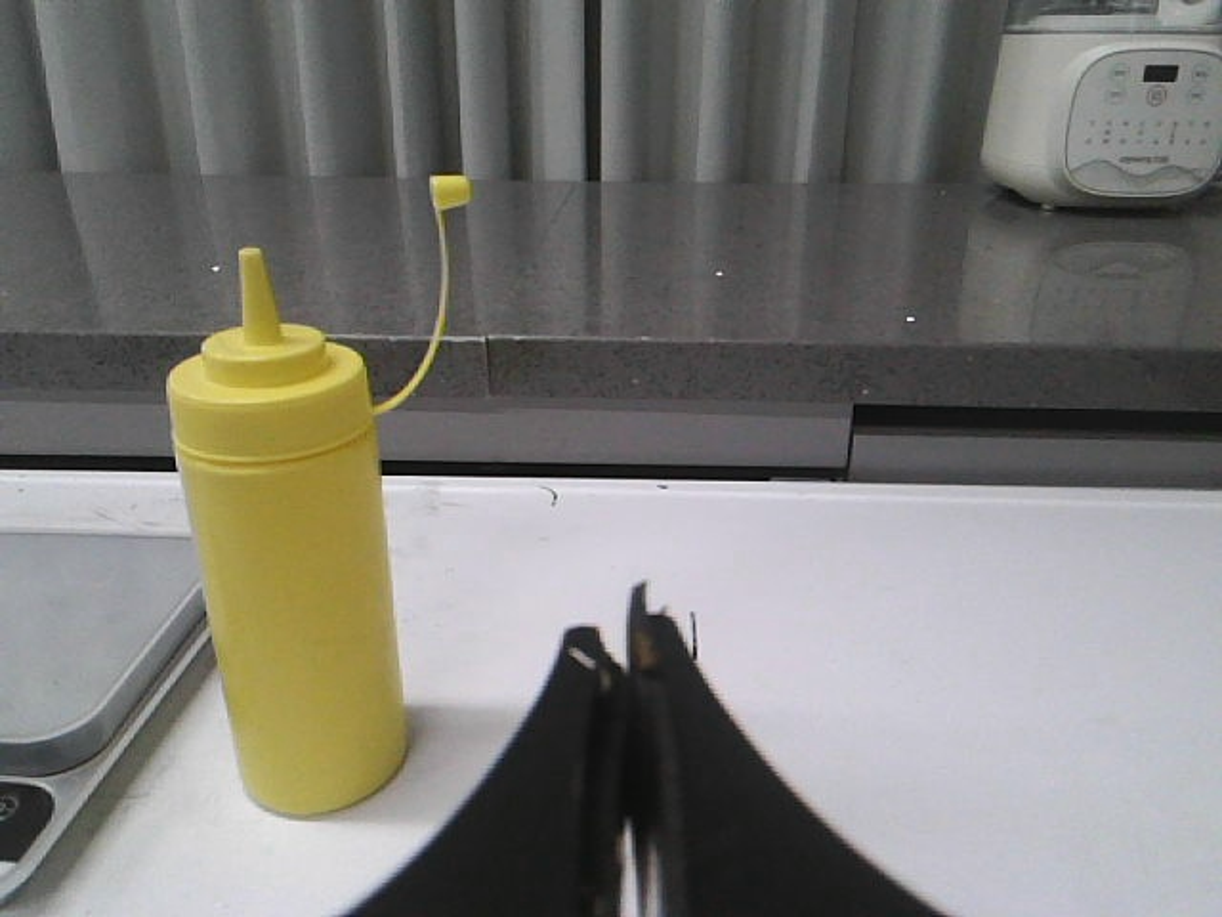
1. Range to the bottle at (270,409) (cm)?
28.8 cm.
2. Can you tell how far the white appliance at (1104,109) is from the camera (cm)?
82.6 cm.
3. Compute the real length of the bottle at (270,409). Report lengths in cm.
20.3 cm.
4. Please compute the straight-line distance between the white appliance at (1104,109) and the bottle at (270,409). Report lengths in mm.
808 mm.
